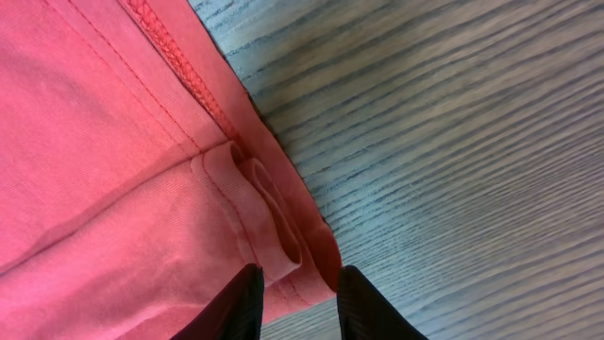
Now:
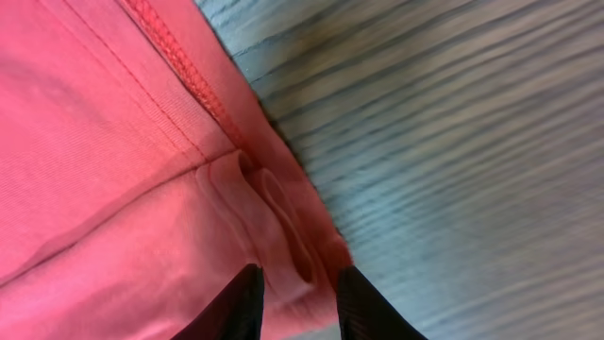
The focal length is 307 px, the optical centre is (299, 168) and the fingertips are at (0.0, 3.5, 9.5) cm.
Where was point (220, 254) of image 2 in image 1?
[213, 238]
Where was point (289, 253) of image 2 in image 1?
[277, 236]
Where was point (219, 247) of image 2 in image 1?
[212, 232]
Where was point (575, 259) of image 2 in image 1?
[543, 245]
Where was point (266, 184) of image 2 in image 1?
[256, 173]
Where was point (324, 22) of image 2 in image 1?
[308, 24]
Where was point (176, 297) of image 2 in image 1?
[171, 280]
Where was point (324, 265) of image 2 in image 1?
[310, 250]
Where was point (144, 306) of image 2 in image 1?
[141, 290]
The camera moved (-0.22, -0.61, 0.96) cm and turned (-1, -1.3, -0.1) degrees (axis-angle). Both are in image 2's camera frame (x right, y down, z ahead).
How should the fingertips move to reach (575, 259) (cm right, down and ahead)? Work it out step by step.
In image 1: (543, 245)
Lens distortion: small
Without the rotation = (543, 245) rotated by (1, 1.3, 0.1) degrees = (553, 241)
Parallax in x = 553 - 575 = -22 px
Pixels from centre = 553 - 299 = 254 px
Depth = (focal length * move right - pixels from centre * move ahead) / parallax = (307 * (-0.22) - 254 * 0.96) / (-22) = (-67.54 - 243.84) / (-22) = -311.38 / (-22) = 14.2 cm
Right of the camera = (x - centre x) * depth / focal length = (575 - 299) * 14.2 / 307 = 12.8 cm
Down from the camera = (y - centre y) * depth / focal length = (259 - 168) * 14.2 / 307 = 4.2 cm
From the fingertips = (right, down, depth) - fingertips = (12.8, 4.2, 14.2) - (0.0, 3.5, 9.5) = (12.8, 0.7, 4.7) cm
Would closing now pinch that exact spot? no
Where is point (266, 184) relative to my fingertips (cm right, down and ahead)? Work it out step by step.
In image 1: (256, 173)
Lens distortion: small
Without the rotation = (256, 173) rotated by (1, 1.3, 0.1) degrees = (263, 168)
Parallax in y = 168 - 184 = -16 px
Pixels from centre = 168 - 168 = 0 px
Depth = (focal length * move down - pixels from centre * move ahead) / parallax = (307 * (-0.61) - 0 * 0.96) / (-16) = (-187.27 - 0) / (-16) = -187.27 / (-16) = 11.7 cm
Right of the camera = (x - centre x) * depth / focal length = (266 - 299) * 11.7 / 307 = -1.3 cm
Down from the camera = (y - centre y) * depth / focal length = (184 - 168) * 11.7 / 307 = 0.6 cm
From the fingertips = (right, down, depth) - fingertips = (-1.3, 0.6, 11.7) - (0.0, 3.5, 9.5) = (-1.3, -2.9, 2.2) cm
Would closing now pinch that exact spot? no
